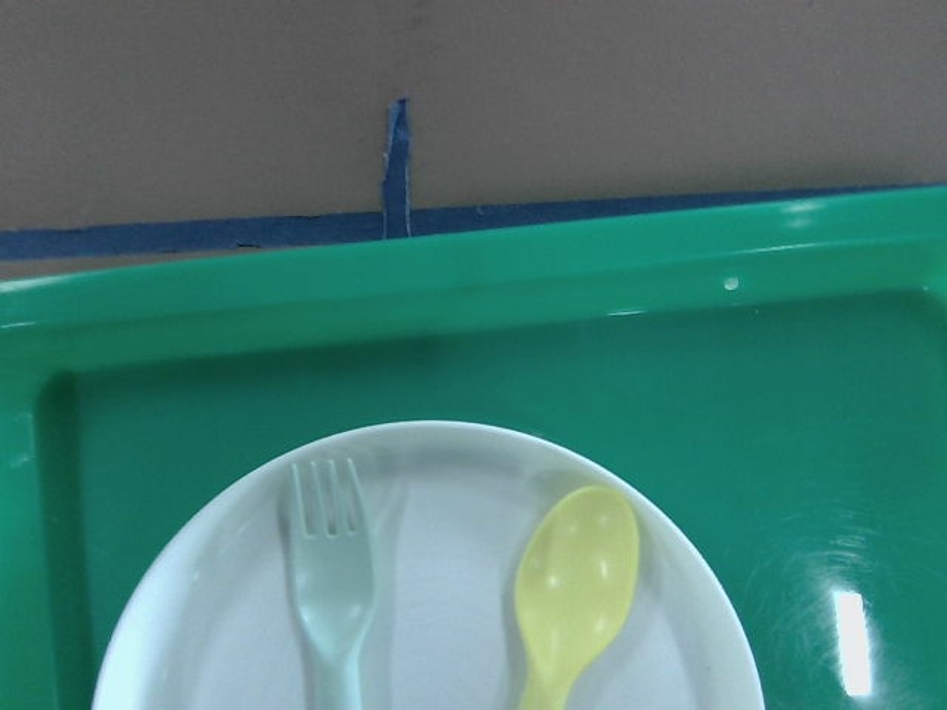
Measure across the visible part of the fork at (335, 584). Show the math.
Physical span ≈ 2.6 cm
Edges: (288, 589), (372, 581)
Span in the image = √((372 − 288)² + (589 − 581)²) = 84 px
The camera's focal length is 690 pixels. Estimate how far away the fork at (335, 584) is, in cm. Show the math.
Distance from the camera = focal length × physical span ÷ span in the image = 690 × 2.6 ÷ 84 = 21.4 cm
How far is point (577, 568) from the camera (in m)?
0.205
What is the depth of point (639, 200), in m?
0.224
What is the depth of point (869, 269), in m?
0.208
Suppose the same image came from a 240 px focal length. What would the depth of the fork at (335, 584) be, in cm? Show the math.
Distance from the camera = focal length × physical span ÷ span in the image = 240 × 2.6 ÷ 84 = 7.4 cm
